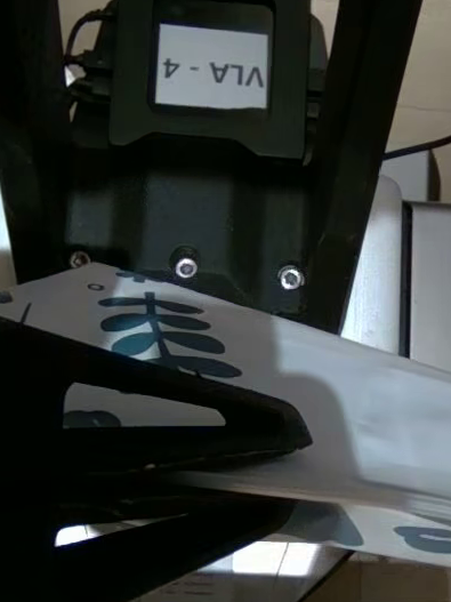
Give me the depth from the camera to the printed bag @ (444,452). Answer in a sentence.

From where the picture was taken, the printed bag @ (444,452) is about 5.2 inches away.

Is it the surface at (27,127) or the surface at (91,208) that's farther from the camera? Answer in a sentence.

Seen from the camera, of the surface at (27,127) and the surface at (91,208) the further one is the surface at (91,208).

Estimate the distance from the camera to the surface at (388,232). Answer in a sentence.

By my estimate, the surface at (388,232) is 9.9 inches from the camera.

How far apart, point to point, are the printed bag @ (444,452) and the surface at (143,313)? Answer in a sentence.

Measured in 3D, the distance from the printed bag @ (444,452) to the surface at (143,313) is 2.9 inches.

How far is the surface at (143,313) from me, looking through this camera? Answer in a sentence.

From where the picture was taken, the surface at (143,313) is about 6.7 inches away.

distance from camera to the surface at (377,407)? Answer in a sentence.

Seen from the camera, the surface at (377,407) lies at a depth of 5.6 inches.

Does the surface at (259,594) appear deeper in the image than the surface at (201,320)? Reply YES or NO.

YES

